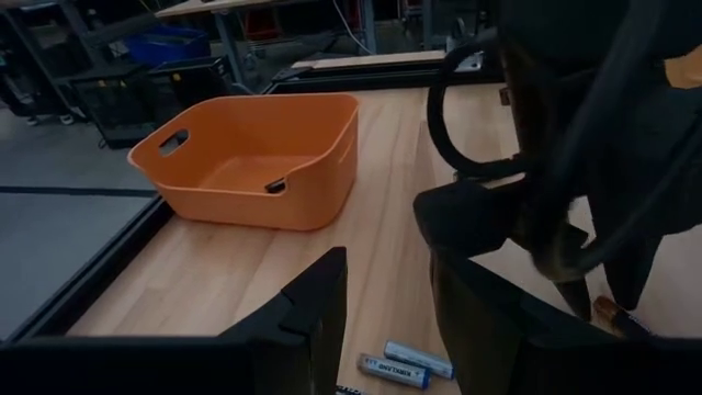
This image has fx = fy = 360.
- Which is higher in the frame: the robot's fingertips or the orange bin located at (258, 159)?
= the orange bin located at (258, 159)
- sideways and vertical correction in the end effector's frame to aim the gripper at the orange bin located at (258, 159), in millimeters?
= left: 128, down: 46
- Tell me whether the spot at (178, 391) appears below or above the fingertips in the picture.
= below
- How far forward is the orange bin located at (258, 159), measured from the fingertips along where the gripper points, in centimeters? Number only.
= 33.0
